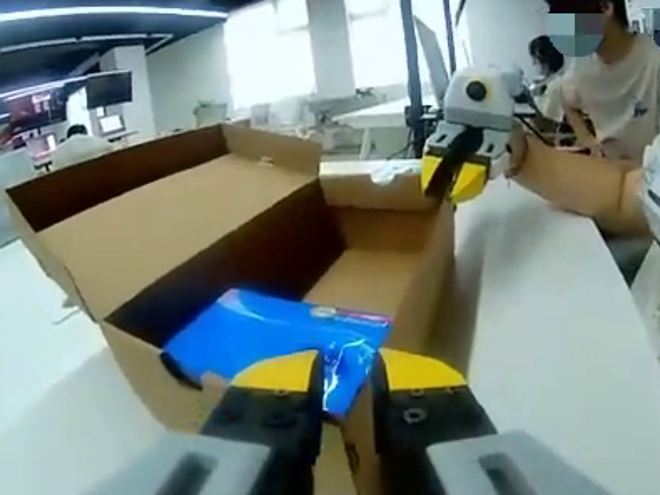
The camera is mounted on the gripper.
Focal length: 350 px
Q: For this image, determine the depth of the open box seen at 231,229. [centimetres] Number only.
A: 27.5
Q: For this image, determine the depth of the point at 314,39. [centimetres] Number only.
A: 413.8
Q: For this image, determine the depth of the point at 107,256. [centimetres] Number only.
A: 21.7
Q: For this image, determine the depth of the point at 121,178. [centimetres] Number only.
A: 30.9
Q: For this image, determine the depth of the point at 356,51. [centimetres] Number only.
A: 399.3
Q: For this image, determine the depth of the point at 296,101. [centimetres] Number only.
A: 420.5
